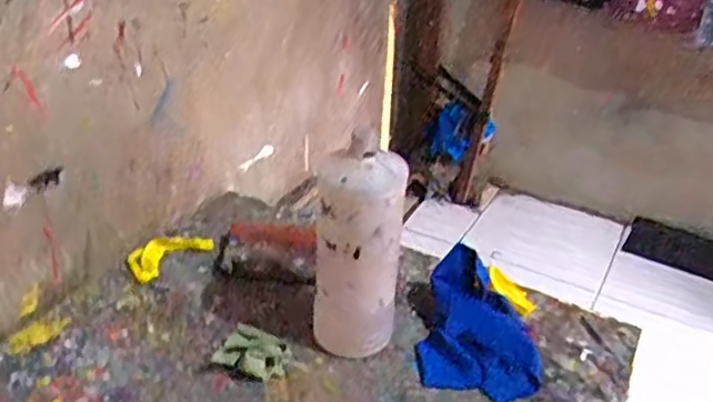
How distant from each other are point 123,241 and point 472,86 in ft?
4.814

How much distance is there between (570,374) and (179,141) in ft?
1.782

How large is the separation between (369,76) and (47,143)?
0.726 metres

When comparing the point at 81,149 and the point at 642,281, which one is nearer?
the point at 81,149

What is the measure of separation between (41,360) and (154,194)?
0.262 m

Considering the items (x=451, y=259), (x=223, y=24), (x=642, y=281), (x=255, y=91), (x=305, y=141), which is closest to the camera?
(x=451, y=259)

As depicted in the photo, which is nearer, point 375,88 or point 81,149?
point 81,149

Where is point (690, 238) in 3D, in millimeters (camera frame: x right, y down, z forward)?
(965, 108, 2109)

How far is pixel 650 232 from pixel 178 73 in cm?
168.2

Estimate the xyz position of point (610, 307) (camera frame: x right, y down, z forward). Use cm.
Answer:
(69.7, 29.1, 200.4)

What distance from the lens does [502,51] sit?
6.244 ft

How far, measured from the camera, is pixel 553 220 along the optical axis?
242.6 centimetres

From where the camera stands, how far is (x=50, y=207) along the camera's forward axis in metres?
0.768

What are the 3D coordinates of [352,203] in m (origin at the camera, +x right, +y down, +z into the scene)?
(-0.003, 0.002, 0.651)

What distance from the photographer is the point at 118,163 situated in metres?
0.839

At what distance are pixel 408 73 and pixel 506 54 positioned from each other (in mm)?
323

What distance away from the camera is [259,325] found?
2.531ft

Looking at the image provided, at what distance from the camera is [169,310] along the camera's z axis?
31.10 inches

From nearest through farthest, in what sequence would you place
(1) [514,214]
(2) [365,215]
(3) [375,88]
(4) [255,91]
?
(2) [365,215]
(4) [255,91]
(3) [375,88]
(1) [514,214]

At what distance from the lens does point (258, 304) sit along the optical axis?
2.627 ft

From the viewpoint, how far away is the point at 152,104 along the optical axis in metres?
0.868

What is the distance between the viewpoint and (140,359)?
2.384 ft

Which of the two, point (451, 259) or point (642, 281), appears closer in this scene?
point (451, 259)
